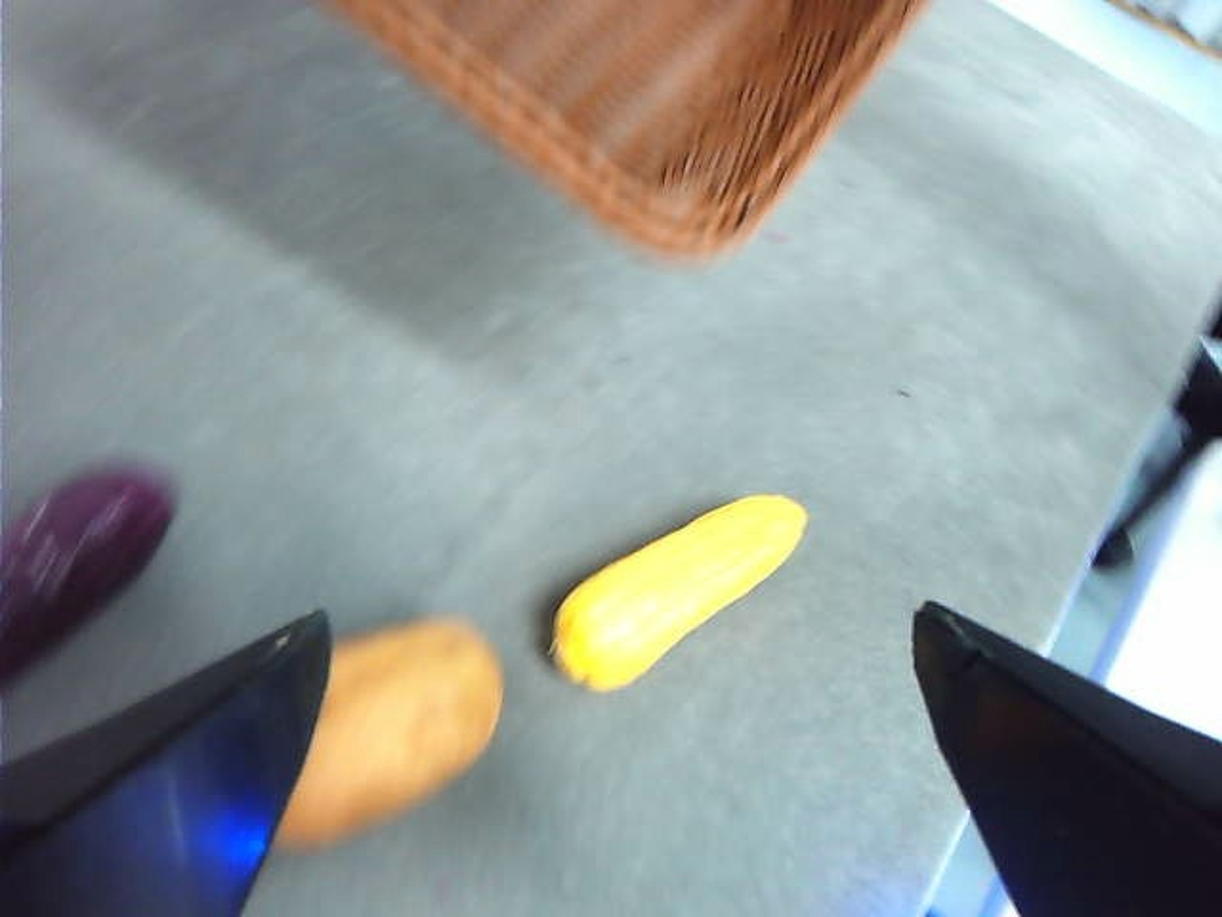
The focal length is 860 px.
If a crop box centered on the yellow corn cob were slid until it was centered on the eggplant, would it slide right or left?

left

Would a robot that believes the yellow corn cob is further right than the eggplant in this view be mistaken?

no

